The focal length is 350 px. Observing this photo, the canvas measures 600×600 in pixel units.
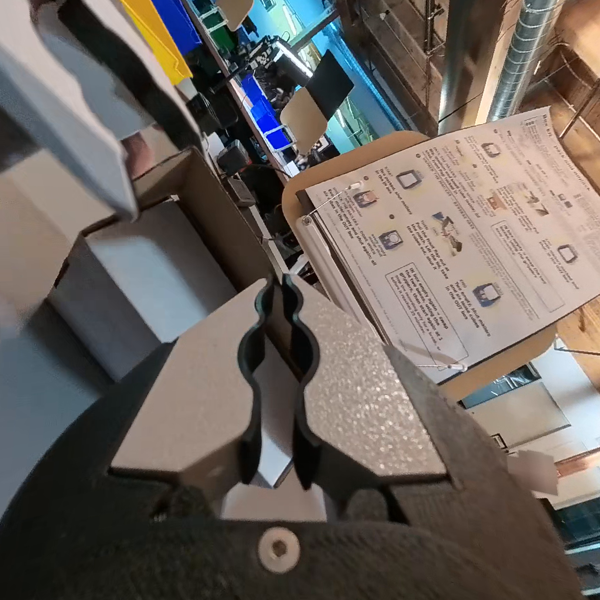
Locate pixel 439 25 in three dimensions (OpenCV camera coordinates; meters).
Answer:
(1.878, -3.706, 4.959)

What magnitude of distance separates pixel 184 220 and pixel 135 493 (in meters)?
0.170

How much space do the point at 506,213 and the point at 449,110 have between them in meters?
4.612

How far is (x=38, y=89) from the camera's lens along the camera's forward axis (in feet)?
0.367

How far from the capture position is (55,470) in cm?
6.1

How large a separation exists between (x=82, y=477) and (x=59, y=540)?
0.010 m

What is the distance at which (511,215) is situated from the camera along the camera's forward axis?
48.5 centimetres

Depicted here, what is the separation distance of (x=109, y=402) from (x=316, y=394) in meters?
0.046

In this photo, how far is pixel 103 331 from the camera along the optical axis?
7.74 inches

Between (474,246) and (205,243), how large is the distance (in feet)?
1.229

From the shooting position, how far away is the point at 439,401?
0.080 meters

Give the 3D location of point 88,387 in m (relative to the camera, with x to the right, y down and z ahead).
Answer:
(-0.132, 0.055, 0.210)

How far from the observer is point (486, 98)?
13.928 feet

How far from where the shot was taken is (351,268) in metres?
0.427

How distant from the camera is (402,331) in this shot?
41.3cm

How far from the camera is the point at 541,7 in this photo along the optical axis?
252.2 cm

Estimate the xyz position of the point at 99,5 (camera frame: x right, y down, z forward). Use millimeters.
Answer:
(-93, -137, 161)

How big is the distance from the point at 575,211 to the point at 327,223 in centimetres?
37.2
